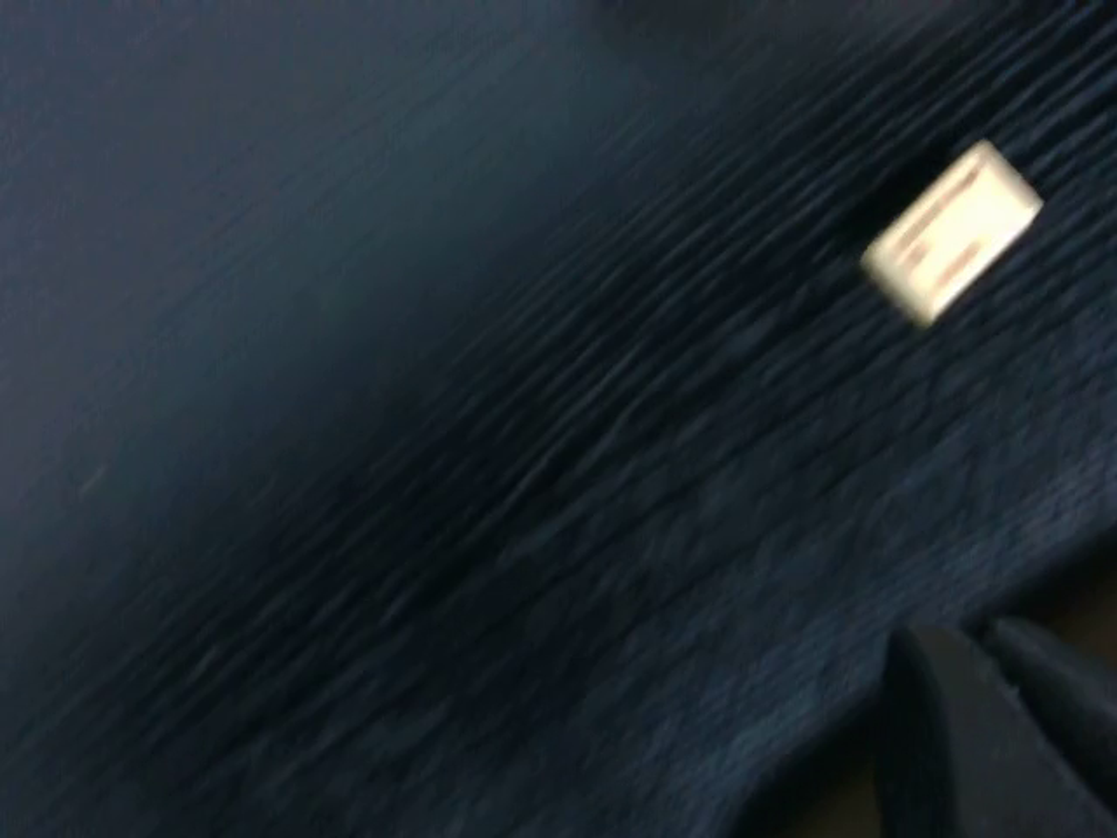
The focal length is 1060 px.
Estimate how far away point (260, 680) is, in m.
0.247
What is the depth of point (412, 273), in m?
0.242
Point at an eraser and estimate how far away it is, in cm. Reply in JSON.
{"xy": [952, 233], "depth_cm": 23.6}
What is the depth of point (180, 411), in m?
0.245
